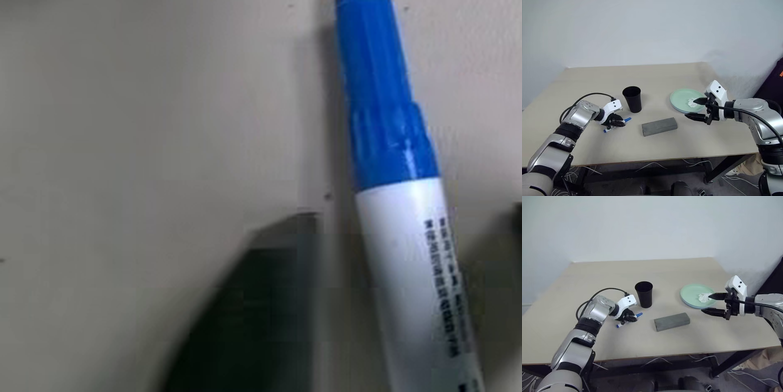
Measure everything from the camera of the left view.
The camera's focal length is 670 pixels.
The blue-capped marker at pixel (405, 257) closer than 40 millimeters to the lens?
no
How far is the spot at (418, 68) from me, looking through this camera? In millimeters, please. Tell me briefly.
In this image, the depth of the spot at (418, 68) is roughly 116 millimeters.
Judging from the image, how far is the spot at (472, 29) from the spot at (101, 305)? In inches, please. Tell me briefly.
Measured point to point, the spot at (472, 29) and the spot at (101, 305) are 3.2 inches apart.
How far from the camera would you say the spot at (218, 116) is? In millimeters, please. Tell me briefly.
From where the picture was taken, the spot at (218, 116) is about 120 millimeters away.
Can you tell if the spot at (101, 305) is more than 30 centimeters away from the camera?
no
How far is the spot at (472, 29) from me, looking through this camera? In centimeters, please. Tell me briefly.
The distance from the camera to the spot at (472, 29) is 11.2 centimeters.
